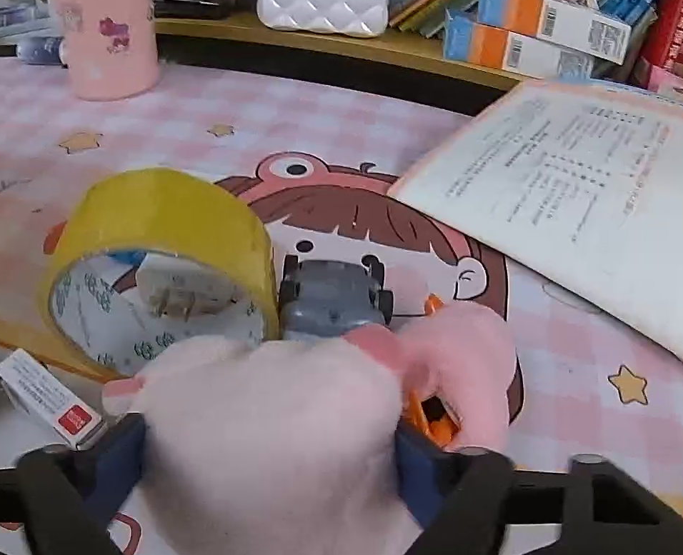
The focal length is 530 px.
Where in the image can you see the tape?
[159,268]

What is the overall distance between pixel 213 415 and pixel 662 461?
0.217 metres

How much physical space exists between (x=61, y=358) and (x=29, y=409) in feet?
0.161

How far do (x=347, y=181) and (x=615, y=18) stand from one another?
324 millimetres

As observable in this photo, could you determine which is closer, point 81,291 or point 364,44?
point 81,291

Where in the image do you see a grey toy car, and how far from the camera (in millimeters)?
(331,295), 202 millimeters

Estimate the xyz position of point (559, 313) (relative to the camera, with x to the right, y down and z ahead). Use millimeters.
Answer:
(123, 19, 281)

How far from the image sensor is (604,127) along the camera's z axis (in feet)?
1.130

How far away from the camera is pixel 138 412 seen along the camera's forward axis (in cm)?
12.2

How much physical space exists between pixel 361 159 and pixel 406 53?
158 millimetres

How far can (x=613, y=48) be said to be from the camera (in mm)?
423

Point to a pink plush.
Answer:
[281, 424]

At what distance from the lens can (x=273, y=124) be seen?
41.0 cm

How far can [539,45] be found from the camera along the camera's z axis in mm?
443

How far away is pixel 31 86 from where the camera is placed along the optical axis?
457 millimetres

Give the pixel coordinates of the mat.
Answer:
(353,146)

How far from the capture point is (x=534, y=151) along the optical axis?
340 mm

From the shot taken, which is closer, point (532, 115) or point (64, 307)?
point (64, 307)

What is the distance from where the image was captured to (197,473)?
4.33 inches

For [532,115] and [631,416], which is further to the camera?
[532,115]

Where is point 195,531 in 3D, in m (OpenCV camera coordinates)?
(-0.033, 0.059, 0.111)
